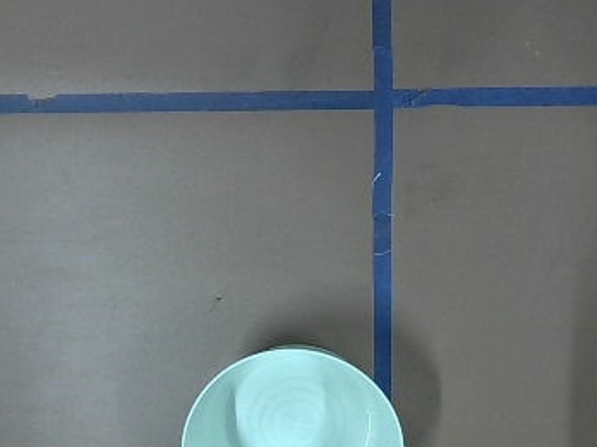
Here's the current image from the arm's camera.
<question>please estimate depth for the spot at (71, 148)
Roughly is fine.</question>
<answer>roughly 44 cm</answer>
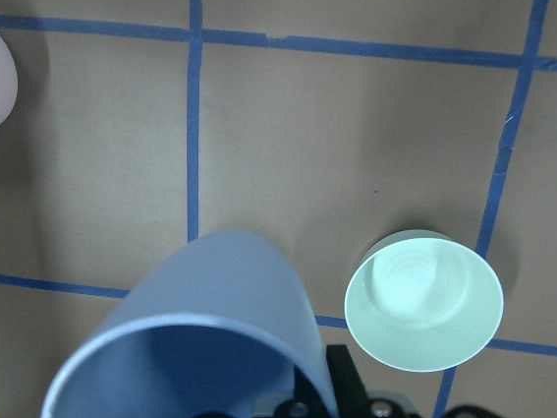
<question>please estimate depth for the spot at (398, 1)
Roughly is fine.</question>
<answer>roughly 31 cm</answer>
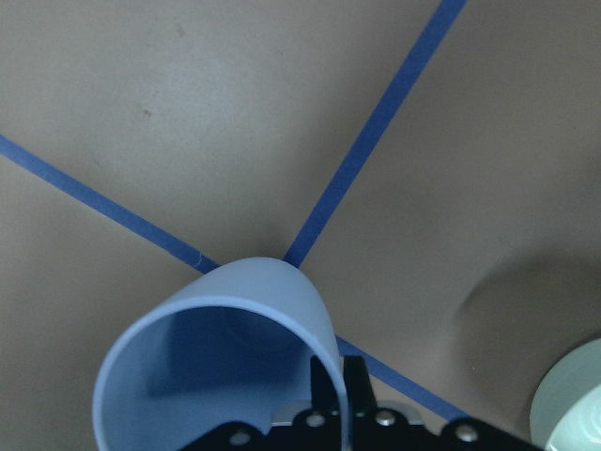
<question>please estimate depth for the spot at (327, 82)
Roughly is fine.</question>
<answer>roughly 22 cm</answer>
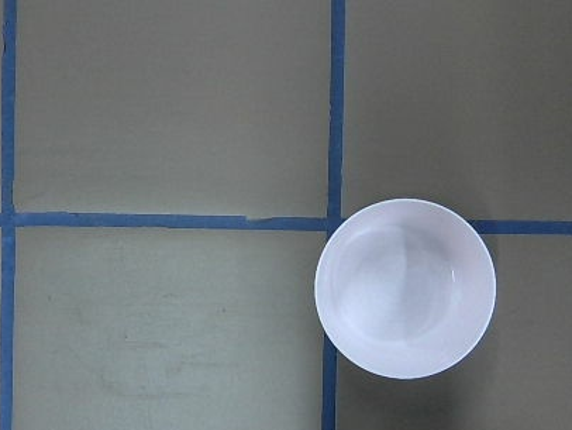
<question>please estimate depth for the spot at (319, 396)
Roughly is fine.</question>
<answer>roughly 49 cm</answer>
